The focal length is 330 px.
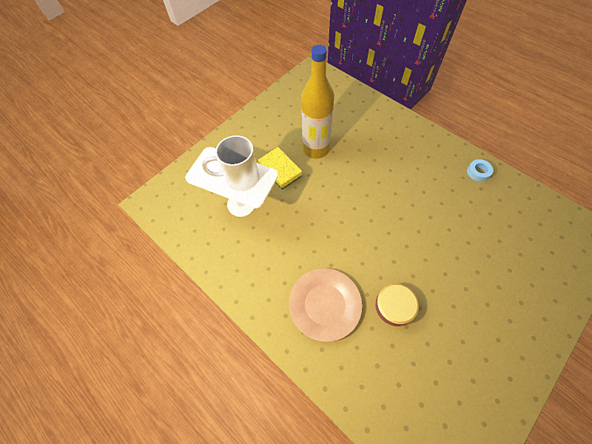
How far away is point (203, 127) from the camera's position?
2.01 meters

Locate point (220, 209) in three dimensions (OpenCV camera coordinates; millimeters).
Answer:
(-192, -31, 854)

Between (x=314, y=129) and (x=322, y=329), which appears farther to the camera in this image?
(x=314, y=129)

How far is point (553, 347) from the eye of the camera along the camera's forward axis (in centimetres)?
68.1

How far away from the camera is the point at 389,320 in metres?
0.69

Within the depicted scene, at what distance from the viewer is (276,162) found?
0.89m

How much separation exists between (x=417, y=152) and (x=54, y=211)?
72.43 inches

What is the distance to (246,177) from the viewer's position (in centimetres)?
68.3

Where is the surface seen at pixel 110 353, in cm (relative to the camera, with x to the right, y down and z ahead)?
(-80.1, 56.7, 144.3)

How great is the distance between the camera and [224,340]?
57.16 inches

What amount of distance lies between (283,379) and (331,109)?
1.10 m

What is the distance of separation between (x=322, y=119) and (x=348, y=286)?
1.278 feet

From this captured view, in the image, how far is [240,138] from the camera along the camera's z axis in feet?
2.21

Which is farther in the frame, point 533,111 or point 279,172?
point 533,111

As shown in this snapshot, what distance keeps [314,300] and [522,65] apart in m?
2.33

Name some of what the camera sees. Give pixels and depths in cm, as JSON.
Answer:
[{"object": "mug", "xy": [234, 155], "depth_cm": 71.8}, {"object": "plate", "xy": [325, 305], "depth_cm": 73.1}, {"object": "can", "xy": [397, 305], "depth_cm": 69.6}]

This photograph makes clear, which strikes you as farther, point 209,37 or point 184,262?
point 209,37

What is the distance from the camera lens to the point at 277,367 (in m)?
1.40
